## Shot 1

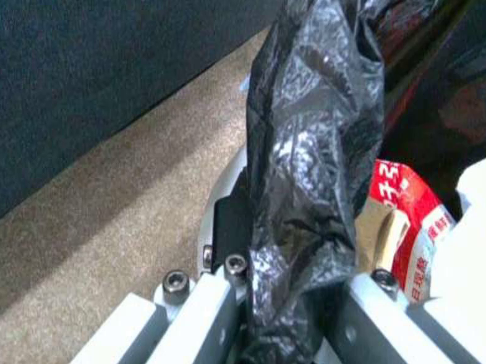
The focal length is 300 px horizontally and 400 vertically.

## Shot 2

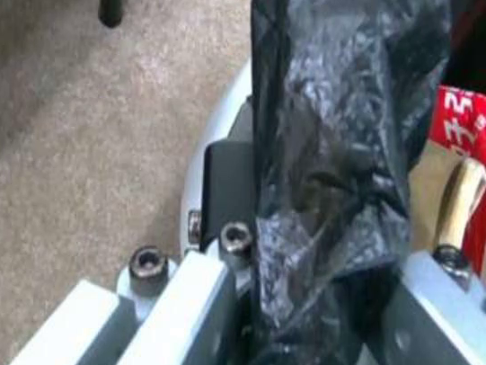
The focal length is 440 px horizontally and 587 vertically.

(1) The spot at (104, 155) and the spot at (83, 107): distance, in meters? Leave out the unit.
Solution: 0.046
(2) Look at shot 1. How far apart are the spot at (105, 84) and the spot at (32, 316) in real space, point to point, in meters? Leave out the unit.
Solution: 0.275
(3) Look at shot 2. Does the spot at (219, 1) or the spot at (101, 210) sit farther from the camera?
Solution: spot at (219, 1)
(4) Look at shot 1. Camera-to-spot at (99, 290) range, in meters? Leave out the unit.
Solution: 0.373
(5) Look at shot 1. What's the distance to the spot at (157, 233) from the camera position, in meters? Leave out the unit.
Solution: 0.420
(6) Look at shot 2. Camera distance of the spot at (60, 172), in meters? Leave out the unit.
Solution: 0.417
